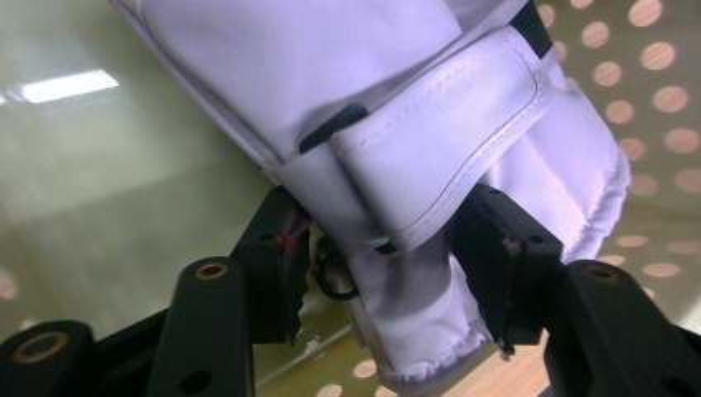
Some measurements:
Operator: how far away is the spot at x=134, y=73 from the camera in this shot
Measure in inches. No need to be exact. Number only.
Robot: 5
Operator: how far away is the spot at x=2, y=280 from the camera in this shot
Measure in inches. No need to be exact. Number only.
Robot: 4
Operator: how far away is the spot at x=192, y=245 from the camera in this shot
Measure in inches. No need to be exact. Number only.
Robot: 5
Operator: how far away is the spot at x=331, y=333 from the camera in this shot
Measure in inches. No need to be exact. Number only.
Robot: 6
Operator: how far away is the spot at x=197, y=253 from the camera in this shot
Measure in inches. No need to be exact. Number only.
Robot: 5
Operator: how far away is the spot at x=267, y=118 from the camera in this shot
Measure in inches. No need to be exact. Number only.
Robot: 3
